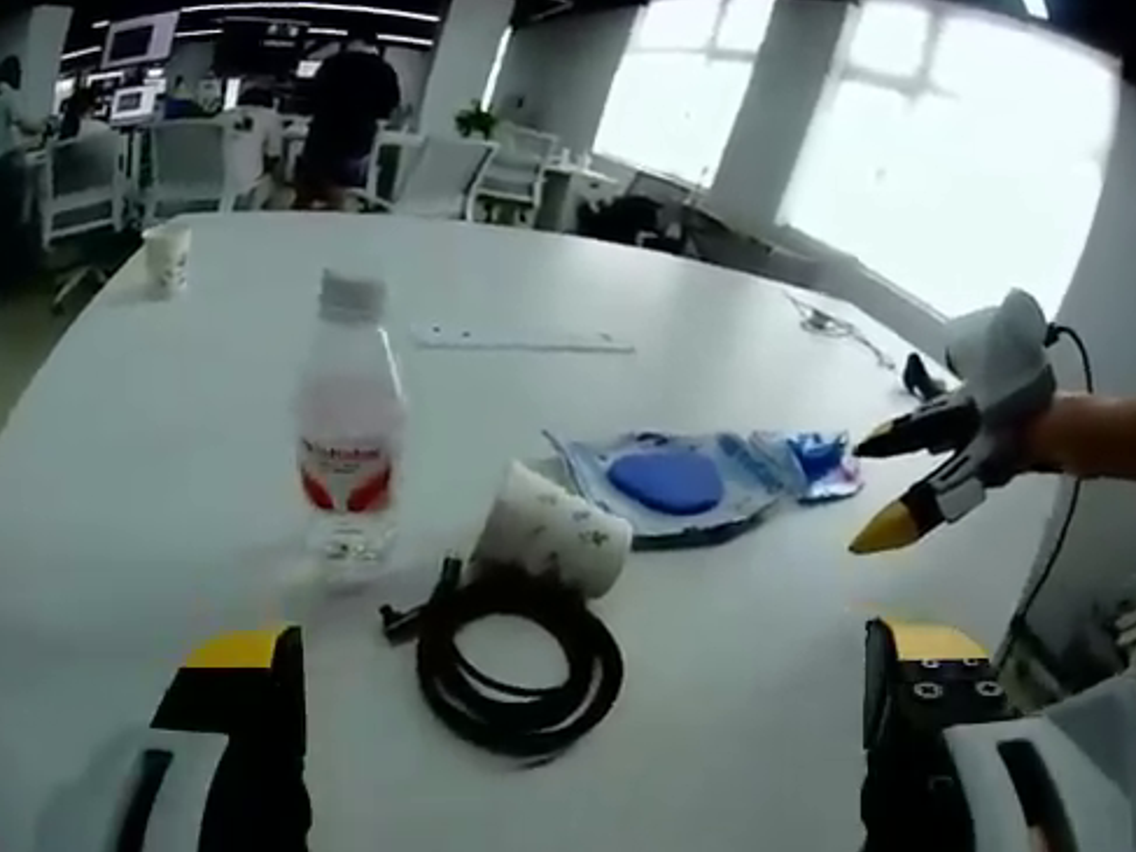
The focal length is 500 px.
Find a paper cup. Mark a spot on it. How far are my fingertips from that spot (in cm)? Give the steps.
Where the fingertips would meet: pixel (557, 611), depth ≈ 12.4 cm
Paper cup: pixel (547, 533), depth ≈ 26.3 cm
Ahead = object depth − fingertip depth = 26.3 − 12.4 = 13.9 cm
Right of the fingertips ≈ -0.8 cm
Down from the fingertips ≈ 1.0 cm
Total distance = √(ahead² + right² + down²) = √(13.9² + (-0.8)² + 1.0²) = 14.0 cm
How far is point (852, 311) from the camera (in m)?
1.674
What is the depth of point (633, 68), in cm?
362.7
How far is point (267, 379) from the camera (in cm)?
39.1
